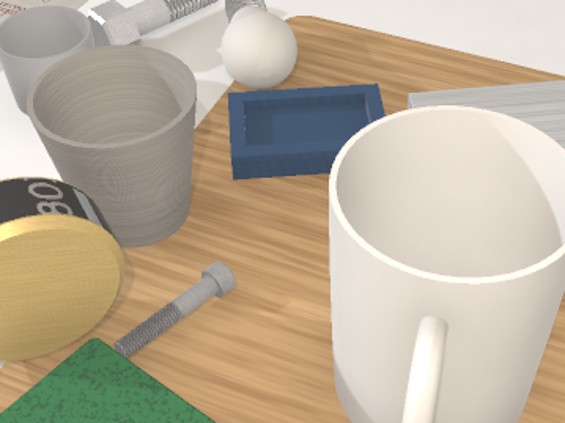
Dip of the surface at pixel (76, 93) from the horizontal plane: 81°
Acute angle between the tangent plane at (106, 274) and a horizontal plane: 90°
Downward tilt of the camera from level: 45°
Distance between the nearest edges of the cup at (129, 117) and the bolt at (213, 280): 3.7 centimetres
